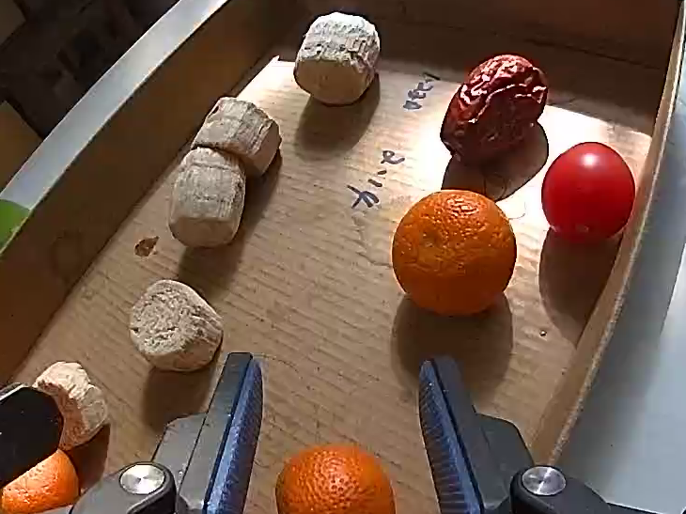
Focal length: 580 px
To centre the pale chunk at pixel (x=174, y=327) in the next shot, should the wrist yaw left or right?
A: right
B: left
B
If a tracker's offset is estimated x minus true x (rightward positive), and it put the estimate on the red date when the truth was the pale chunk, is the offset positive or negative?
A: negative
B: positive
B
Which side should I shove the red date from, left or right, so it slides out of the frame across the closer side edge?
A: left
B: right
A
